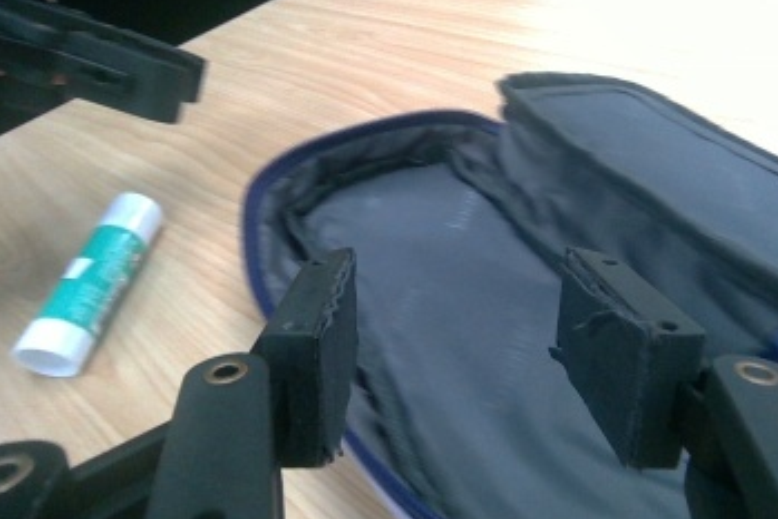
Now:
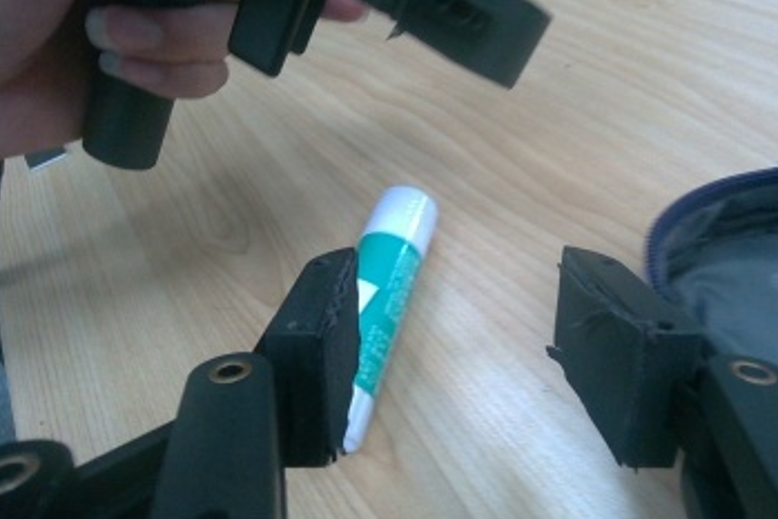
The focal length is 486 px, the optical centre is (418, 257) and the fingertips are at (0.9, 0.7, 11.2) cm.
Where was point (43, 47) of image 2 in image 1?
out of view
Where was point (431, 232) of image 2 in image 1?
[157, 222]
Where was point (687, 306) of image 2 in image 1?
[310, 231]
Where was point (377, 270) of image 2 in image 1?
[95, 249]
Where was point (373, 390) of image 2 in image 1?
[89, 327]
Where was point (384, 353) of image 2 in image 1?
[99, 302]
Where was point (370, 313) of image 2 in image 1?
[84, 276]
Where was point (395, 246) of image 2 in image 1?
[115, 233]
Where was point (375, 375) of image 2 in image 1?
[90, 316]
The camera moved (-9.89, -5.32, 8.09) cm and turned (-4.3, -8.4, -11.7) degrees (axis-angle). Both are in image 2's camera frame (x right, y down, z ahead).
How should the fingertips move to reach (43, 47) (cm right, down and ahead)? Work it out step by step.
In image 1: out of view, so can't triangulate
Depth by eye ≈ 14.6 cm
Right of the camera ≈ -11.4 cm
Down from the camera ≈ -6.4 cm
Offset = (right, down, depth) - fingertips = (-11.4, -6.4, 14.6) - (0.9, 0.7, 11.2) = (-12.3, -7.1, 3.4) cm
Between the fingers? no
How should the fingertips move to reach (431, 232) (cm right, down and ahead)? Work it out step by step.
In image 1: (157, 222)
Lens distortion: small
Corrected for the turn = (157, 222) rotated by (4.3, 8.4, 11.7) degrees = (255, 146)
Parallax in x = 255 - 431 = -176 px
Pixels from centre = 255 - 418 = -163 px
Depth = (focal length * move right - pixels from centre * move ahead) / parallax = (486 * (-9.89) - (-163) * 8.09) / (-176) = (-4806.54 - (-1318.67)) / (-176) = -3487.87 / (-176) = 19.8 cm
Right of the camera = (x - centre x) * depth / focal length = (431 - 418) * 19.8 / 486 = 0.5 cm
Down from the camera = (y - centre y) * depth / focal length = (232 - 257) * 19.8 / 486 = -1.0 cm
Offset = (right, down, depth) - fingertips = (0.5, -1.0, 19.8) - (0.9, 0.7, 11.2) = (-0.4, -1.7, 8.6) cm
Between the fingers? no
